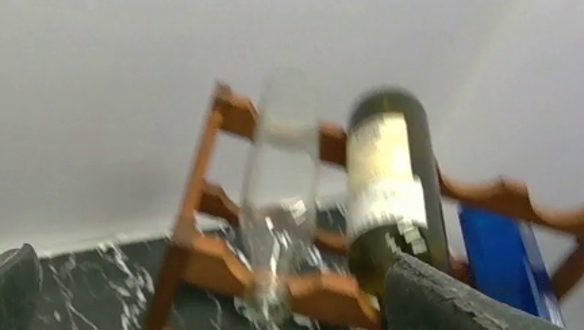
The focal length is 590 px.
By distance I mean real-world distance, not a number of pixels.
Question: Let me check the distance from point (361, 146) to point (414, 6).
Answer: I'd say 0.355 m.

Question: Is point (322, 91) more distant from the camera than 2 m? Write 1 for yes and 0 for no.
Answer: 0

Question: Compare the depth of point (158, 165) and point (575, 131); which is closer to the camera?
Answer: point (158, 165)

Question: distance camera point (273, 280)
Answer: Somewhere near 0.382 m.

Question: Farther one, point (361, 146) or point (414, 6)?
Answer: I think point (414, 6).

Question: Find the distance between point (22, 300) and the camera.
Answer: Looks like 0.128 m.

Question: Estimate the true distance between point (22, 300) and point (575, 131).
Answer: Approximately 0.837 m.

